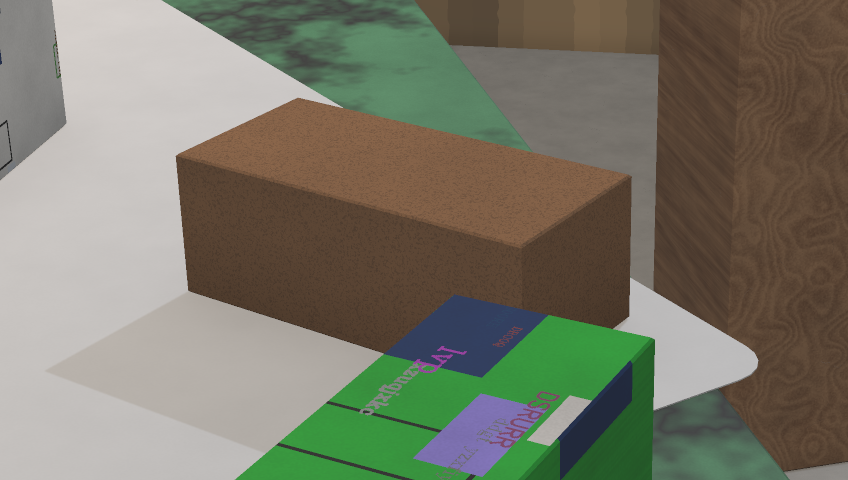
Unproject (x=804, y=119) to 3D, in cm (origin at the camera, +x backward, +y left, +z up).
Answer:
(-196.4, -40.1, 12.7)

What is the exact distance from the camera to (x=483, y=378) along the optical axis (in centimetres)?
48.8

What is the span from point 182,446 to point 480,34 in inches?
117.32

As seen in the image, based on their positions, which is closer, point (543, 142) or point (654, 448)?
point (654, 448)

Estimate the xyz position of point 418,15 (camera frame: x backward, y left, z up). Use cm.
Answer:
(-102.1, 0.3, 12.3)

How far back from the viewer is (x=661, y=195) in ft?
7.257

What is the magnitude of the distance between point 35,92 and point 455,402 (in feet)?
1.407

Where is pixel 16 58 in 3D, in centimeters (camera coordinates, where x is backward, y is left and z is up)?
(-82.8, 18.1, 8.1)

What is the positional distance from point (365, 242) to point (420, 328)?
13.8 centimetres

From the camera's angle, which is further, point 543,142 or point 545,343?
point 543,142

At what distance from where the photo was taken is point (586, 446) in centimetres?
47.6

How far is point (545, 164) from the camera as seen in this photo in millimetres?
671

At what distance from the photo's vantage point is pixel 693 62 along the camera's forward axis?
2.050 m

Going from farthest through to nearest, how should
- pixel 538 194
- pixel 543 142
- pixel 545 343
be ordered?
pixel 543 142, pixel 538 194, pixel 545 343

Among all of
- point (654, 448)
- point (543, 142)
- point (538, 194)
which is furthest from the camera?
point (543, 142)

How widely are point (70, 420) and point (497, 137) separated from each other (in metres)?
0.292

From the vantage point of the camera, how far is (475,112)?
0.883 meters

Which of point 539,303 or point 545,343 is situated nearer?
point 545,343

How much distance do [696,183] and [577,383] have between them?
162.9cm

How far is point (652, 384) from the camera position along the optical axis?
51.1 centimetres

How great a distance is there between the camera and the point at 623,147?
307.1cm

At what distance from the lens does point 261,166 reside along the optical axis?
0.677 meters

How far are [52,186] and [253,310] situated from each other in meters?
0.162
